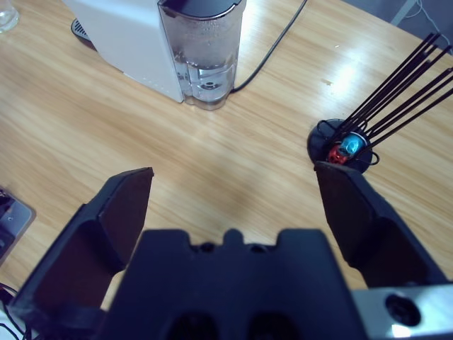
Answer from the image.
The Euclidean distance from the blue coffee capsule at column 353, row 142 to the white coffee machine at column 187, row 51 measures 251 mm.
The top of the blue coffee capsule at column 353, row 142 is 72 mm above the work surface.
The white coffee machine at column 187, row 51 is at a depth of 261 mm.
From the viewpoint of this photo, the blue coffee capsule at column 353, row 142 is 292 mm away.
